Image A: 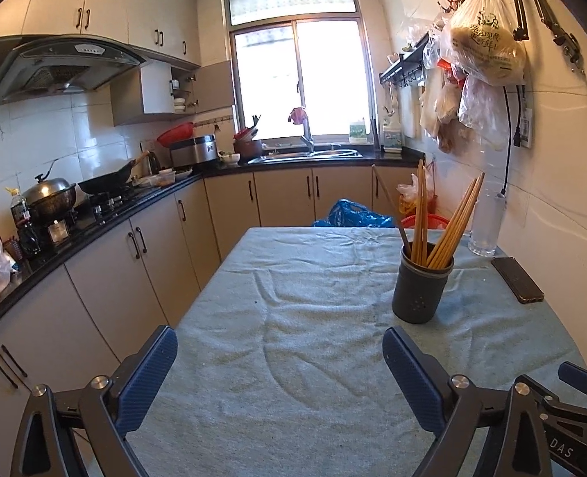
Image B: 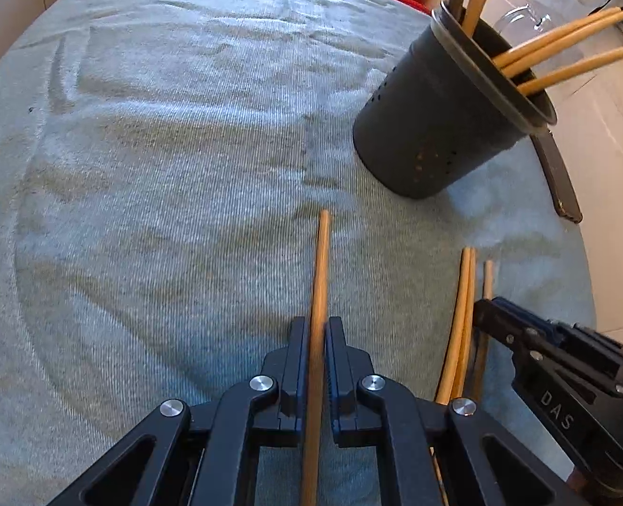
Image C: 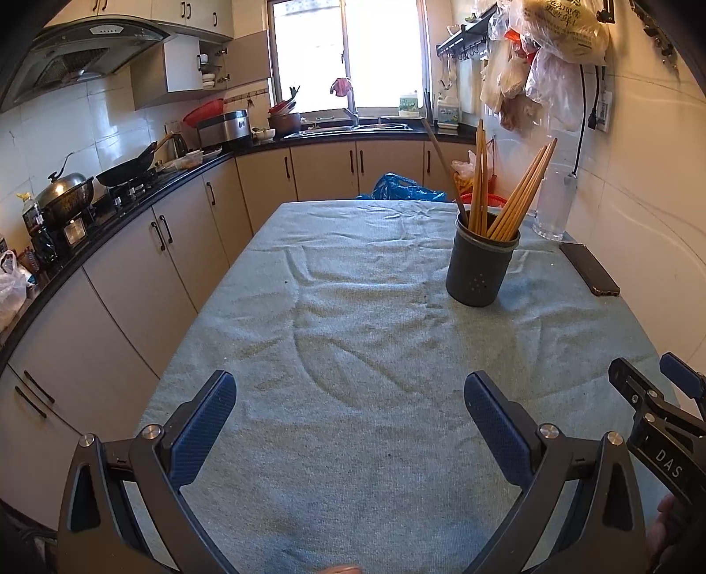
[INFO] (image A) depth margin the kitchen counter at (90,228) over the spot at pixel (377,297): 0.337 m
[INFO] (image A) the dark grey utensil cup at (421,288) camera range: 0.307 m
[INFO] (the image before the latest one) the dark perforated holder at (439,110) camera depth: 0.111 m
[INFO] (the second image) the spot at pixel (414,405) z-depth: 0.068 m
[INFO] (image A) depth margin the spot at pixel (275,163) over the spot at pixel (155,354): 1.425 m
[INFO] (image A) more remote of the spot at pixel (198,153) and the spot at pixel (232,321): the spot at pixel (198,153)
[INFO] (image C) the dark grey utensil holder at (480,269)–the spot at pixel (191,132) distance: 2.074 m
